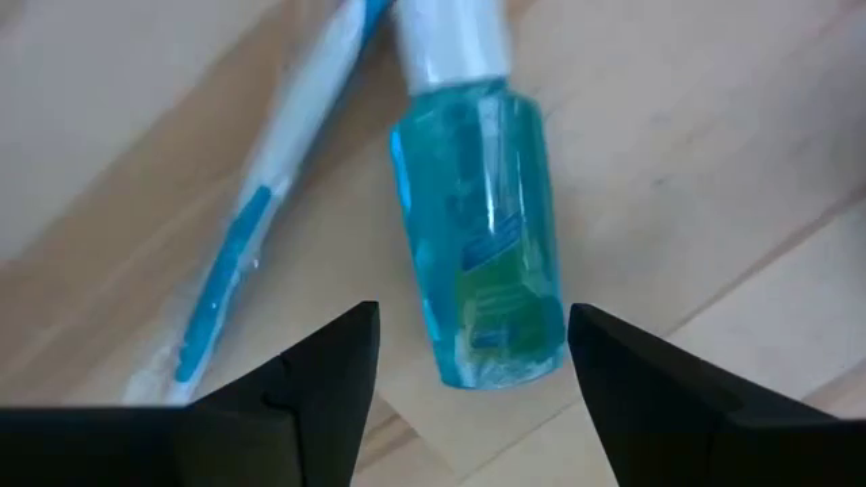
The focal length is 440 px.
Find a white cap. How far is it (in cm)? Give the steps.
Location: (452, 31)
Edges: (401, 48), (506, 34)
Size in pixels = √((506 - 401)² + (48 - 34)²) = 106 px
Physical size ≈ 2.2 cm
Depth = focal length × physical size / size in pixels = 440 × 2.2 / 106 = 9.1 cm
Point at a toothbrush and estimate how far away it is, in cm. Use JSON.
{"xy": [307, 94], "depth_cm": 10.2}
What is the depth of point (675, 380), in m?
0.067
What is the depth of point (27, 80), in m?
0.108
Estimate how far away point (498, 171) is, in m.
0.093
